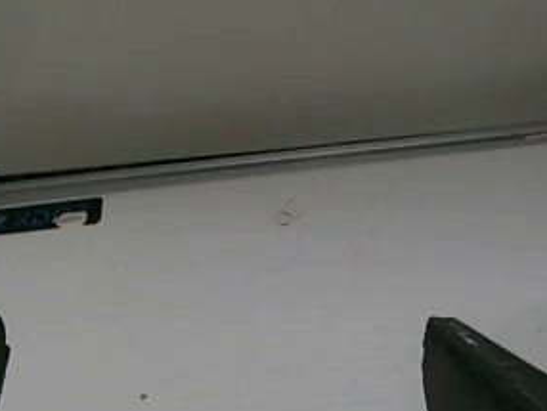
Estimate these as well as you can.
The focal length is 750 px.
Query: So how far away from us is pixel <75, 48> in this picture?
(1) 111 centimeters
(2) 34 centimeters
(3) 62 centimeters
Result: 3
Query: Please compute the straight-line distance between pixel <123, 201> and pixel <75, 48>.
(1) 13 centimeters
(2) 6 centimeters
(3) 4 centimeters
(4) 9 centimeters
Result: 1
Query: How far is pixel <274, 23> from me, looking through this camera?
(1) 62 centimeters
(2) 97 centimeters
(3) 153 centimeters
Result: 1
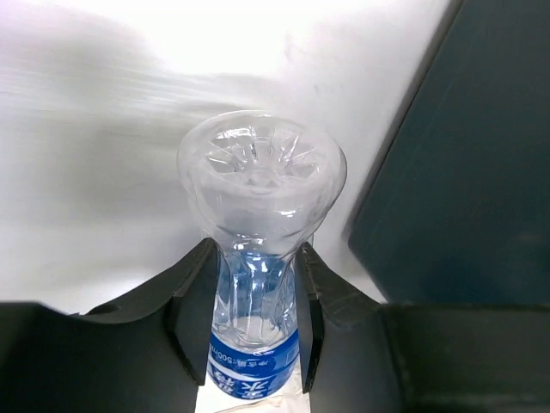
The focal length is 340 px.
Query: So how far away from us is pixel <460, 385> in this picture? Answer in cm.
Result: 3 centimeters
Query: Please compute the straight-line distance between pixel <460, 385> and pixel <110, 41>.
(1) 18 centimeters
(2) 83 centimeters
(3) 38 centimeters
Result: 1
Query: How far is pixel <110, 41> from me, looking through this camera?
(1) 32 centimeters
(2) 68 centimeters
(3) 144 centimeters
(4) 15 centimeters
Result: 4
